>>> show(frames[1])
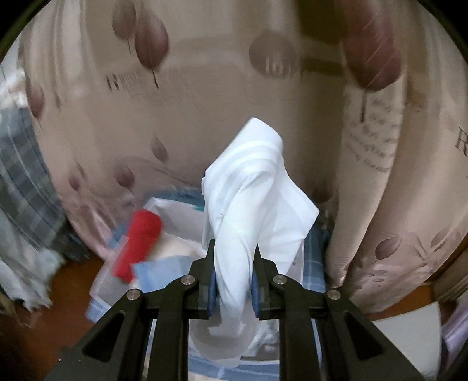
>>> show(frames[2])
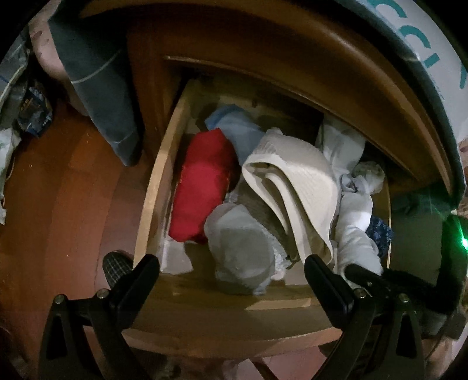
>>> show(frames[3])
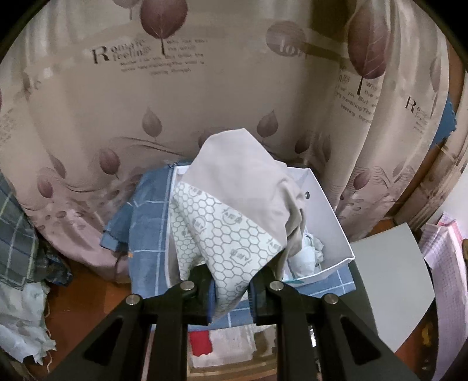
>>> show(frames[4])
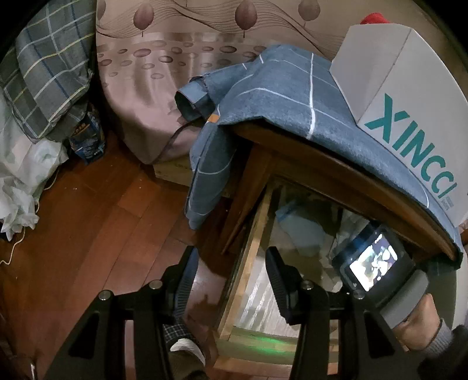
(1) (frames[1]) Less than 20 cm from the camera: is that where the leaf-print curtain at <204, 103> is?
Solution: no
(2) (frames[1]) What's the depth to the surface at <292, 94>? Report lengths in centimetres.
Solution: 25.9
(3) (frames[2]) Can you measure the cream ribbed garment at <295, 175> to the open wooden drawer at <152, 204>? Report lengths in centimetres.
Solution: 12.7
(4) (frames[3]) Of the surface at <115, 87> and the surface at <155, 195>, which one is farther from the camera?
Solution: surface at <155, 195>
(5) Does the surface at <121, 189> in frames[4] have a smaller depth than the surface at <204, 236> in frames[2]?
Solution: no
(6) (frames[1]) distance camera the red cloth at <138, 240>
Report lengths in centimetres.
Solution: 24.8
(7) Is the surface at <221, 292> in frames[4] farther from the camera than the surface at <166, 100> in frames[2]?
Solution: yes
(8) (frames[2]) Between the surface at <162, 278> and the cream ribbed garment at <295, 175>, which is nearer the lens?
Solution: cream ribbed garment at <295, 175>
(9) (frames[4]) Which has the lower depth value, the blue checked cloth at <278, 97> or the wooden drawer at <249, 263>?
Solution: blue checked cloth
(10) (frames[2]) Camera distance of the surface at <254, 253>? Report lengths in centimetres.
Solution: 14.0
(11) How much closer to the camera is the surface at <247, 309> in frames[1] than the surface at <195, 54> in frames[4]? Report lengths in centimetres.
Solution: 23.5
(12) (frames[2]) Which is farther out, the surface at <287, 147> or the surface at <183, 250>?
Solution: surface at <183, 250>
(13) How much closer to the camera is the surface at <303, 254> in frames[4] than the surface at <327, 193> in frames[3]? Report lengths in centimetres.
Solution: 14.6
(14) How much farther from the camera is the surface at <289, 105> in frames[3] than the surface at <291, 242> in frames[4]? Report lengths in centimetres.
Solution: 7.7
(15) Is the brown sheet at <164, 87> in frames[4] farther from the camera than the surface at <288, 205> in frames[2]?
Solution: yes
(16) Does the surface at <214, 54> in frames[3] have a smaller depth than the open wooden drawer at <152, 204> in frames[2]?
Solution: no
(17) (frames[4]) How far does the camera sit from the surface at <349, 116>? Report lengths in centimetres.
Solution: 12.8
